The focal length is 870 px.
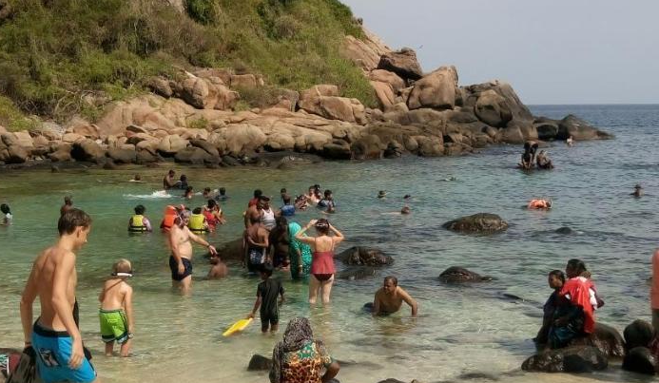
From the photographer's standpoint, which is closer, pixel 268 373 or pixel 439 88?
pixel 268 373

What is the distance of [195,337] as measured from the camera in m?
12.1

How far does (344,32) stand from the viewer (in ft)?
225

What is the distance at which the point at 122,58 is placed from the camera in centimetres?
4686

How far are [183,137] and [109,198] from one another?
12.5 meters

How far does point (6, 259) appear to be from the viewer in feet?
59.1

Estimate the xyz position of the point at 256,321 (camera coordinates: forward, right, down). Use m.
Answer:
(12.93, -1.10, 1.95)

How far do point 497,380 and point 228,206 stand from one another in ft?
58.7

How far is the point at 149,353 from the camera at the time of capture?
11.3 metres

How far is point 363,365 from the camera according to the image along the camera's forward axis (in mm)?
11111

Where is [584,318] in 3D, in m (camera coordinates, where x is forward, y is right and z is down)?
(11.43, 3.29, 1.65)

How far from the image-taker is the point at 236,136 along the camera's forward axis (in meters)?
41.9

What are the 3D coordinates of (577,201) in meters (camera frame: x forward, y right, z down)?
(31.22, 8.69, 0.38)

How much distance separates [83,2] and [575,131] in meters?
37.5

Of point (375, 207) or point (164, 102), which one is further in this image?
point (164, 102)

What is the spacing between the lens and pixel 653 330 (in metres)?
10.4

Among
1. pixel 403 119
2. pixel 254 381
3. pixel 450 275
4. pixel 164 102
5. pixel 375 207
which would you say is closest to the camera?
pixel 254 381

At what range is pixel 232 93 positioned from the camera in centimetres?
4847

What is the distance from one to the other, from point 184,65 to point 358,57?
19.3 m

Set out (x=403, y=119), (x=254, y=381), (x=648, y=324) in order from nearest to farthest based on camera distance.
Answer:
1. (x=254, y=381)
2. (x=648, y=324)
3. (x=403, y=119)

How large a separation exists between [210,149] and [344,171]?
6.28 m

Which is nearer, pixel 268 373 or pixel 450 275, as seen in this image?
pixel 268 373

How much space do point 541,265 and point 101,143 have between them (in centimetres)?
2615
